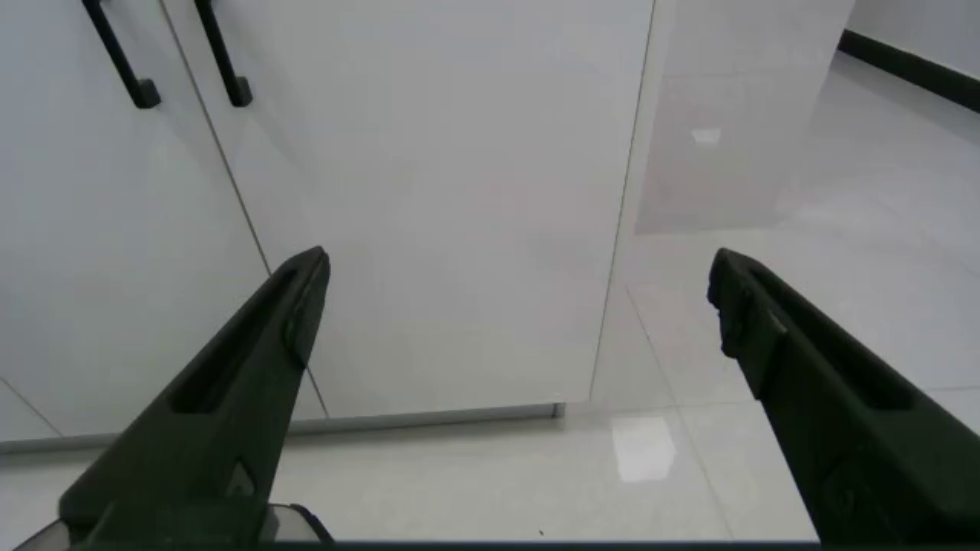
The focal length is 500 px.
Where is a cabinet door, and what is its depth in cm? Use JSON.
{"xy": [444, 182], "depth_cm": 48.5}
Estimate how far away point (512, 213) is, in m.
0.512
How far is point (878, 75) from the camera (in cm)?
181.1
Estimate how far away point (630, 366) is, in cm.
88.7
